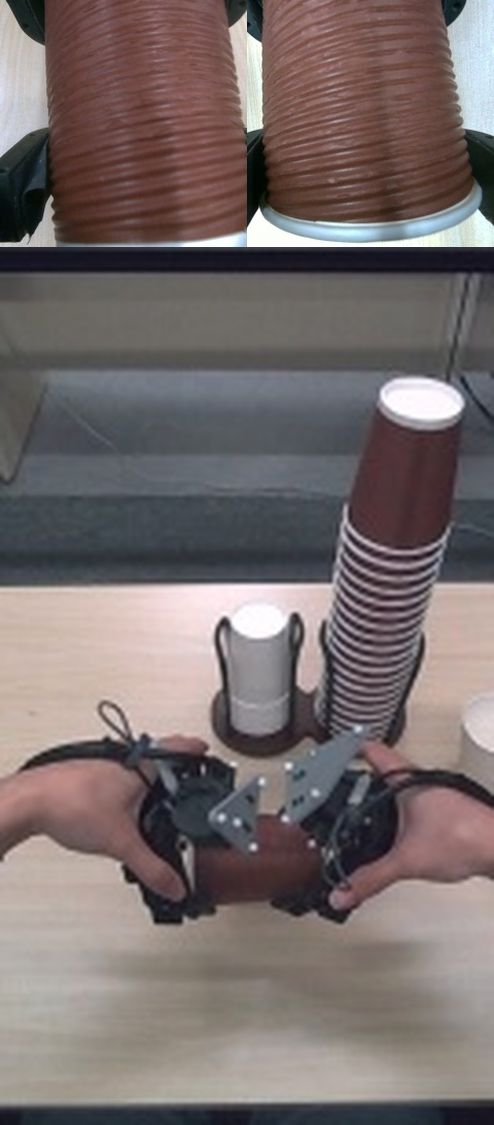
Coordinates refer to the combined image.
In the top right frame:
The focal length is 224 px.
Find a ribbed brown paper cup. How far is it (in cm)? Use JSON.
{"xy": [365, 118], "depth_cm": 6.1}
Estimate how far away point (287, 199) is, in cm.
6.9
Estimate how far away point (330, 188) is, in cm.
6.2
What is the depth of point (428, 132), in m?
0.064
